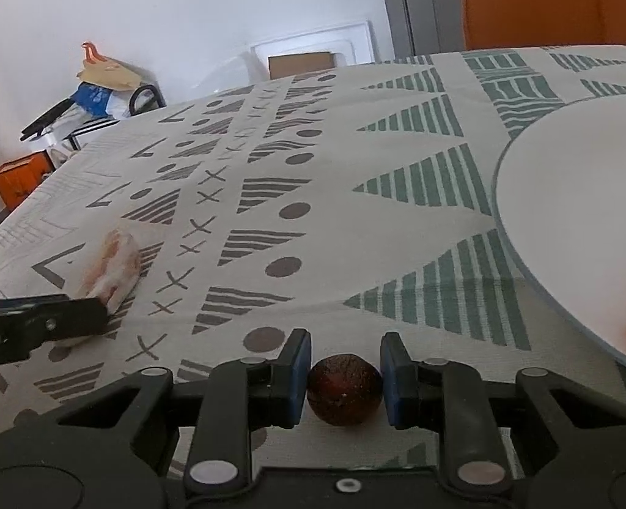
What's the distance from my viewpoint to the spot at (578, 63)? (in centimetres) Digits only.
34.3
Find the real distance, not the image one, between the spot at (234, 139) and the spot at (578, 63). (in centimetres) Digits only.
32.1
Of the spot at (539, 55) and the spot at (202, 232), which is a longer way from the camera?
spot at (539, 55)
